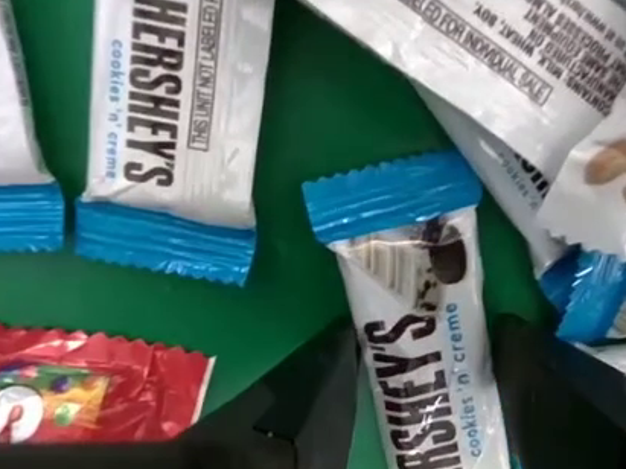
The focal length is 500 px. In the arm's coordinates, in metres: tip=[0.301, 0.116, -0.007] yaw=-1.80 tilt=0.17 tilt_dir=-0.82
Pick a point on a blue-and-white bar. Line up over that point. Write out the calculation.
Blue-and-white bar: pixel (419, 369)
Going straight down, the gripper lands at: (418, 346)
Error right in the picture ≈ -0.002 m
Error up in the picture ≈ -0.001 m
Picture right, in the arm's axes = (cos(yaw), sin(yaw)) = (cos(-1.80), sin(-1.80)) = (-0.227, -0.974)
Picture up, in the arm's axes = (-sin(yaw), cos(yaw)) = (0.974, -0.227)
Move = error right × picture right + error up × picture up = -0.002 × (-0.227, -0.974) + (-0.001) × (0.974, -0.227) = (-0.001, 0.002) m
Target = tip + move = (0.301, 0.116) + (-0.001, 0.002) = (0.300, 0.118) m
Distance to move = √((-0.001)² + 0.002²) = 0.002 m
Lined up before the move (within 0.02 m)? 0.002 < 0.02, so yes
